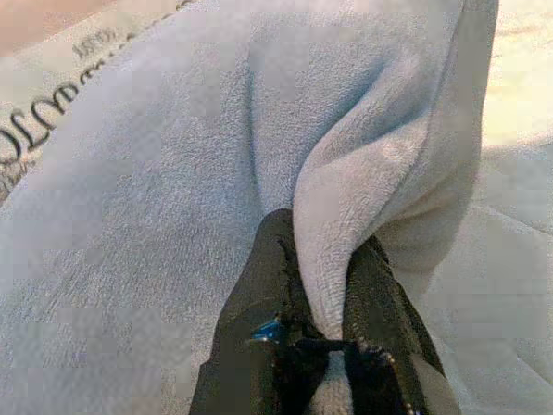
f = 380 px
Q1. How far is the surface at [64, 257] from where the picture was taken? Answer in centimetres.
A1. 10.2cm.

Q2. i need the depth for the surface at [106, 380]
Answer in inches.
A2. 3.4in.

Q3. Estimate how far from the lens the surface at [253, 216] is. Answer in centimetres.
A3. 10.4cm.

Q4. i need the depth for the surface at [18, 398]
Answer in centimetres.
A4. 8.6cm.

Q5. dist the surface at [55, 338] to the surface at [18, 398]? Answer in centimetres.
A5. 1.4cm.

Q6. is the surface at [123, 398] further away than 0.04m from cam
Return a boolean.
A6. True

